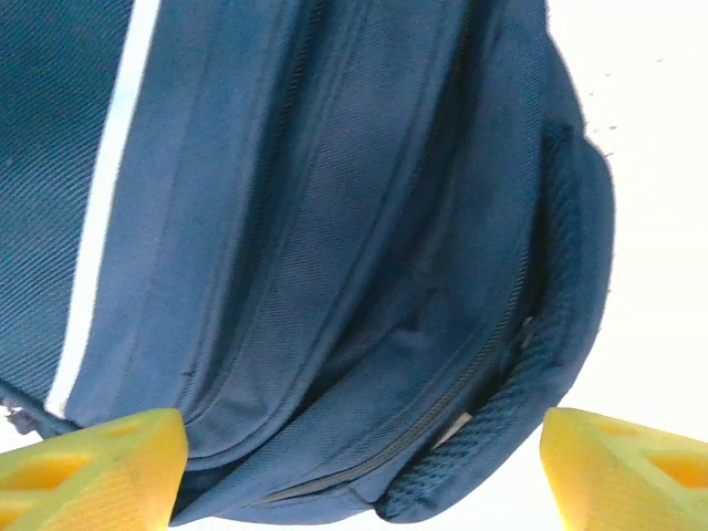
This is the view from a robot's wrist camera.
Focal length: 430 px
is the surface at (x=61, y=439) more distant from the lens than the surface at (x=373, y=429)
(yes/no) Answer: no
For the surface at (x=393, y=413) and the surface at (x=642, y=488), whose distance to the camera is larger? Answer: surface at (x=393, y=413)
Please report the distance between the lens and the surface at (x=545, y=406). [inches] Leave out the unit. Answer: 5.5
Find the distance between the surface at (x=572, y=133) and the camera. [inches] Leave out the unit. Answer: 5.7
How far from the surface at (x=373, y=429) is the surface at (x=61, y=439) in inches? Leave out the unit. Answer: 3.5
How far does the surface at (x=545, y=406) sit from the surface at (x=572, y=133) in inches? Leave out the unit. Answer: 3.6
